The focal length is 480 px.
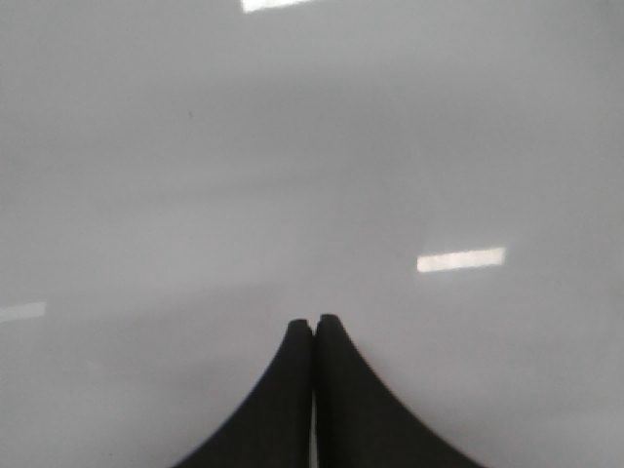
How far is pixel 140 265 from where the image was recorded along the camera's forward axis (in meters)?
0.180

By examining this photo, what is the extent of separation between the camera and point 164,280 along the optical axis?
0.178 metres

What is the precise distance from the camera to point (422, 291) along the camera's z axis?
166mm

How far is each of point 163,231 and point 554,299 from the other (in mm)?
139

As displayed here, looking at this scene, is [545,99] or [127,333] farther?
[127,333]

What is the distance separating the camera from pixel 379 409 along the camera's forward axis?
0.247ft

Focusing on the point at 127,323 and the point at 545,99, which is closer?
the point at 545,99

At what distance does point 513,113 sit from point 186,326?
0.451 ft

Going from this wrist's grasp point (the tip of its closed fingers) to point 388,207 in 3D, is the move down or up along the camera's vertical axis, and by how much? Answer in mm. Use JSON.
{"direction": "up", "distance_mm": 38}

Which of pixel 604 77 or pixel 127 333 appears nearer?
pixel 604 77

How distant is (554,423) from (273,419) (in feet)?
0.405

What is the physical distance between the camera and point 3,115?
0.600 ft

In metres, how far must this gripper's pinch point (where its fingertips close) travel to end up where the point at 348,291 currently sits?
0.054

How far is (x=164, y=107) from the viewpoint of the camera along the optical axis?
17.7 cm

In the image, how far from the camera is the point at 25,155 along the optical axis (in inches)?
7.21

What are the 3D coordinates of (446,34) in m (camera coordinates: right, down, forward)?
(0.044, -0.064, 0.164)

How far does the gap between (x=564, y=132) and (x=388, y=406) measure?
0.124 meters

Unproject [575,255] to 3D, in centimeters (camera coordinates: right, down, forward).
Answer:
(8.6, 1.1, 16.0)

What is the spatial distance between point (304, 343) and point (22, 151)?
0.485 ft

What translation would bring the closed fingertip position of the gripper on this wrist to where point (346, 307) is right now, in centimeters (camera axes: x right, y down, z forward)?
(1.0, -0.2, 5.2)

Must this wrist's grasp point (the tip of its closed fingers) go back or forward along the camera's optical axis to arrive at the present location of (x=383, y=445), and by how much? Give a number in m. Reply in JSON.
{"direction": "back", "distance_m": 0.052}

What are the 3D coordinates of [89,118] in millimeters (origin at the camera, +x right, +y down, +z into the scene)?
(-85, -40, 181)

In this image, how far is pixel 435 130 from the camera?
0.165 metres

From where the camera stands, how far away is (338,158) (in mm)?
169

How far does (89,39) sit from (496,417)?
197mm
